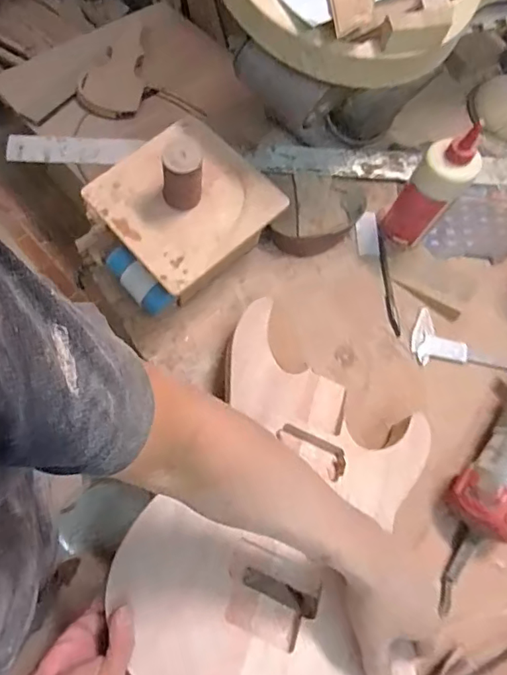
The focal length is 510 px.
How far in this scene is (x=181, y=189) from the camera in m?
0.612

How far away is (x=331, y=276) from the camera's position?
77.4 centimetres

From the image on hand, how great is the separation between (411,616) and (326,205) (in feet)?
1.766

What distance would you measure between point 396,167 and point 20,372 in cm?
75.6

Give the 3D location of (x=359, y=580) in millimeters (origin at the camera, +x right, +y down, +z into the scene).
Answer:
(78, 188, 459)

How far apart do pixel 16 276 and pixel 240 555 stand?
1.415 feet

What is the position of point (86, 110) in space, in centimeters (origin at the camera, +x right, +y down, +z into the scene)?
(-45.3, -62.2, 124.0)

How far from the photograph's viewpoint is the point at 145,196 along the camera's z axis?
62.9cm

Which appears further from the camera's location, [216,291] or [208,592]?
[216,291]

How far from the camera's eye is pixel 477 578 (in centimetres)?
68.9

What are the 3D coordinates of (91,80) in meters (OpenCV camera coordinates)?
(-0.459, -0.730, 1.285)

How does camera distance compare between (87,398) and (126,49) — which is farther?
(126,49)

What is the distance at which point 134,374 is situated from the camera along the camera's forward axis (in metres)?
0.288

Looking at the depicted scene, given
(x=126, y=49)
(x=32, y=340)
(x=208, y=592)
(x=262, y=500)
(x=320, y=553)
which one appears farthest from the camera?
(x=126, y=49)

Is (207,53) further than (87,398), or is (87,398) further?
(207,53)

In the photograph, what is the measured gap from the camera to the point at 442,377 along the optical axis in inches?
29.42

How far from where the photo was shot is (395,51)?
1.652ft

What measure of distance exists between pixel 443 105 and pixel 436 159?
0.340 metres

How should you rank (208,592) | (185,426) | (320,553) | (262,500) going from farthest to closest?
(208,592) > (320,553) > (262,500) > (185,426)

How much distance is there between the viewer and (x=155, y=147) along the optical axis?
0.655 m

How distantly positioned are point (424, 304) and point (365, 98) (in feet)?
1.029

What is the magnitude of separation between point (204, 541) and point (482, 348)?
0.461m

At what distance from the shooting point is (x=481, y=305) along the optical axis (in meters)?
0.779
